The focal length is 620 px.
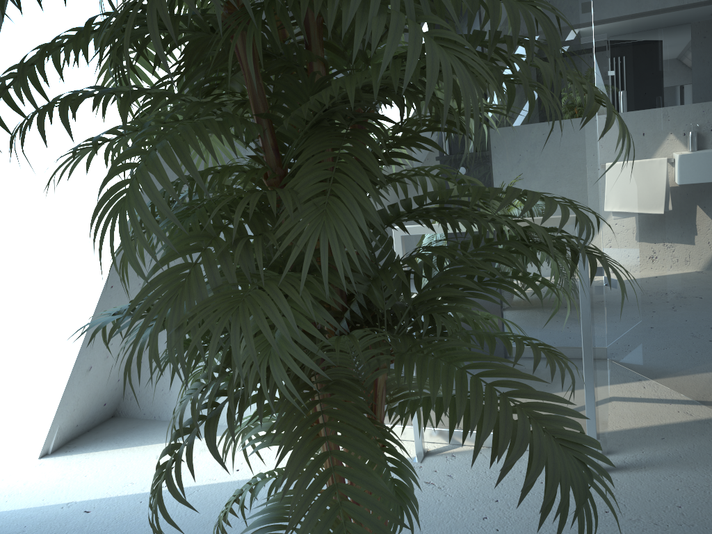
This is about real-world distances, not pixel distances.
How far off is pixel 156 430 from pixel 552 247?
7.67 feet

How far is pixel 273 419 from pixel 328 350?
1.18 ft

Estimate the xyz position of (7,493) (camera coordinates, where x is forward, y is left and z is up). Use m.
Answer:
(2.37, 1.34, -0.87)

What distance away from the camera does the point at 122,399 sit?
3.00 meters

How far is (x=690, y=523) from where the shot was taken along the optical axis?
1.73 metres

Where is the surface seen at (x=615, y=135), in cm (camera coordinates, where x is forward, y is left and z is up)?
(273, -115, 58)

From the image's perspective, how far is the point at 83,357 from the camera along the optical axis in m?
2.47

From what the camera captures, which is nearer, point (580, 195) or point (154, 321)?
point (154, 321)

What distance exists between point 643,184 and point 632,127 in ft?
0.81

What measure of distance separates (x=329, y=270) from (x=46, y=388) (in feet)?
6.83

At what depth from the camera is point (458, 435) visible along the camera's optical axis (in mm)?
2334

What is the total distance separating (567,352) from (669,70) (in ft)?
3.84

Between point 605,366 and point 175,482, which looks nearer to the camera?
point 175,482

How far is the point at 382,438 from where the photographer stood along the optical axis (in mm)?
914

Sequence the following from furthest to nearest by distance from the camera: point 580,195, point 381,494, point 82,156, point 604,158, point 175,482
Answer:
point 604,158
point 175,482
point 580,195
point 82,156
point 381,494

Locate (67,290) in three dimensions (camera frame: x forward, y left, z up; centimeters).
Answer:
(237, 111, -9)

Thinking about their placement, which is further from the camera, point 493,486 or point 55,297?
point 55,297

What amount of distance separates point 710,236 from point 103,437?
8.75 feet

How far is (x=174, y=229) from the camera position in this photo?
803 millimetres

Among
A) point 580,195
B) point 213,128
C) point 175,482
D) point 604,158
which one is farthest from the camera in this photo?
point 604,158

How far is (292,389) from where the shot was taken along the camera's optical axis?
0.81m

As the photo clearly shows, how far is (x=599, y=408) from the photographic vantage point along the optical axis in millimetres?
2519

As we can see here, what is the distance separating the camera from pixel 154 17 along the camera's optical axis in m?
0.54
